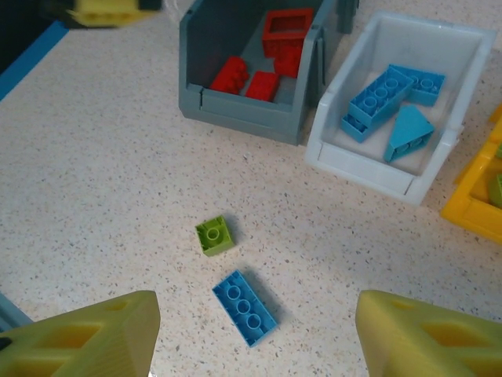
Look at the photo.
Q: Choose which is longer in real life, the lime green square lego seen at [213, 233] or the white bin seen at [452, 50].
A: white bin
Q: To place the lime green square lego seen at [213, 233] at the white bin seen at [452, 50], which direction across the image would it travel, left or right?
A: right
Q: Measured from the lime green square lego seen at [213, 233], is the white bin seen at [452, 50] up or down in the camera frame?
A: up
